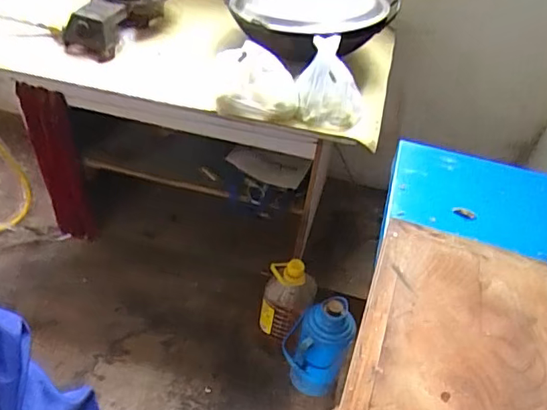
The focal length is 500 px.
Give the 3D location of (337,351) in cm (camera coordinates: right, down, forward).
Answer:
(17.2, 39.5, 130.0)

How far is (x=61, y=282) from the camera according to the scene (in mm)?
1577

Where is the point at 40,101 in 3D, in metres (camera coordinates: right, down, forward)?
(-0.632, -0.274, 1.386)

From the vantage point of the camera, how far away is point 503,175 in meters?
1.047

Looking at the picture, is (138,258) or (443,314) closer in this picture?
(443,314)

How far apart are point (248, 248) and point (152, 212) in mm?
334

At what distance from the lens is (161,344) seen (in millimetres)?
1481

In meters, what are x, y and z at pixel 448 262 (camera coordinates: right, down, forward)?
(0.296, 0.099, 0.835)

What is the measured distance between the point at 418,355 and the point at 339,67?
68.1 cm

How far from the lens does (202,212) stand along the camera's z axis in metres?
1.535

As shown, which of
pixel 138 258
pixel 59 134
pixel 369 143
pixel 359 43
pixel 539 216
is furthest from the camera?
pixel 138 258

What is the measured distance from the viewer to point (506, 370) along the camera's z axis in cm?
69.0

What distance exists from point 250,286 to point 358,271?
350 millimetres

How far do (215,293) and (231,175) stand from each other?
0.432 metres

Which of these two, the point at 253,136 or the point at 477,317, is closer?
the point at 477,317

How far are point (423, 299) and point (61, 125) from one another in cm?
110.6

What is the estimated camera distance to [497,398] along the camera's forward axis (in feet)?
2.145

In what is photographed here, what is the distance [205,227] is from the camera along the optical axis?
1564mm

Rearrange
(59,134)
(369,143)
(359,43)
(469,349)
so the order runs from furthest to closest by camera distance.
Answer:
1. (59,134)
2. (359,43)
3. (369,143)
4. (469,349)

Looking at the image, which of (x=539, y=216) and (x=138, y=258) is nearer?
(x=539, y=216)

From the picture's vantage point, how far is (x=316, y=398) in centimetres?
142.3

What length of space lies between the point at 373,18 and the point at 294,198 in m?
0.479

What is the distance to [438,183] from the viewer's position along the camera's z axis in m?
1.040
